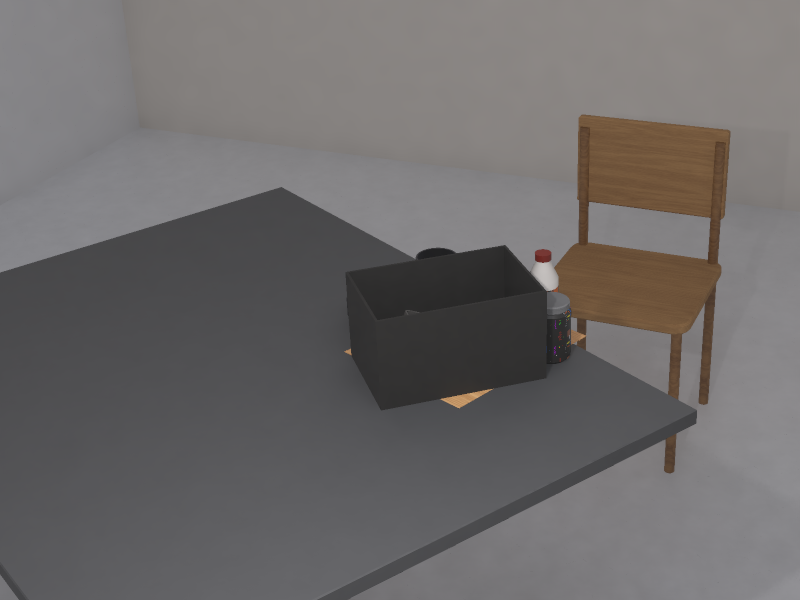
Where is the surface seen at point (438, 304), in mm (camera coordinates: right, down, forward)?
(70, 8, 2409)

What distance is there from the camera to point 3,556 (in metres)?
1.93

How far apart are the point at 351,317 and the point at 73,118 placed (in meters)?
3.91

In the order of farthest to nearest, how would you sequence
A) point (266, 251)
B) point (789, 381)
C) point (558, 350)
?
point (789, 381) > point (266, 251) > point (558, 350)

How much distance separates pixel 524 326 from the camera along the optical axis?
7.368ft

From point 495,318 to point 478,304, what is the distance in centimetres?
4.4

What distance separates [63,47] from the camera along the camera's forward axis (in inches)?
227.20

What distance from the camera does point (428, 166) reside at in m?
5.73

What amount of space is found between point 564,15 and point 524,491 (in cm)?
350.6

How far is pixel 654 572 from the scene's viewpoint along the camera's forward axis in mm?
3245

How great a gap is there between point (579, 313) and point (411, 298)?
1.21m

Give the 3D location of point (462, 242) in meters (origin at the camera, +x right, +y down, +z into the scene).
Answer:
(0.237, -0.218, 5.016)

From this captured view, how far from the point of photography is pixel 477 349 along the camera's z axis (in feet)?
7.34

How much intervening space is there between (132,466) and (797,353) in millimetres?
2641

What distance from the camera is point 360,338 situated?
2.30m

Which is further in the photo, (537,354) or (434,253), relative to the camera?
(434,253)

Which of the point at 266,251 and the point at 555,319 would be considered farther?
the point at 266,251

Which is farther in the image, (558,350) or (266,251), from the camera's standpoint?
(266,251)

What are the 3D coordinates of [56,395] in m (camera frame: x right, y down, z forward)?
(-0.606, 0.168, 2.332)

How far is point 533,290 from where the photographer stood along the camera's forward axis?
2.28 m

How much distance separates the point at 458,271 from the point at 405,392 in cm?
27.7

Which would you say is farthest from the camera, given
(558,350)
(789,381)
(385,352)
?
(789,381)

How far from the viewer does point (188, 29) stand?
5993 millimetres
